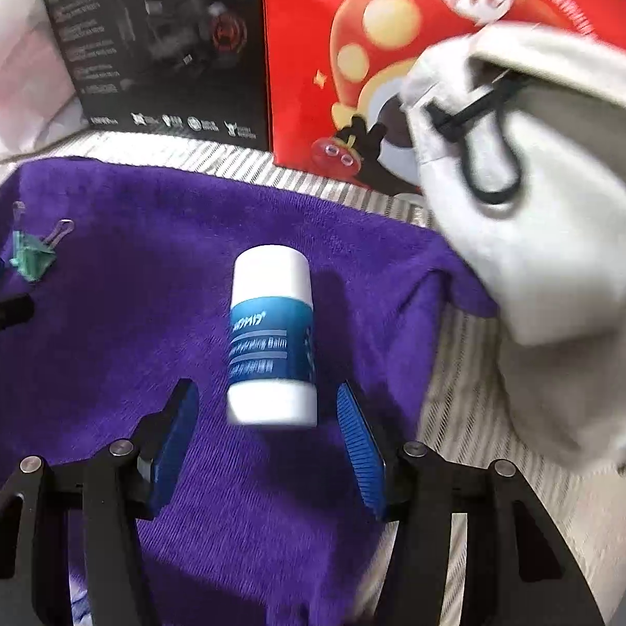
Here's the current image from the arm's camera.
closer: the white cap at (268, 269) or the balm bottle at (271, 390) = balm bottle
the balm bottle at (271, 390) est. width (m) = 0.034
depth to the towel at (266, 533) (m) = 0.115
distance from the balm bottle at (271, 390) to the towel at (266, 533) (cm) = 7.1
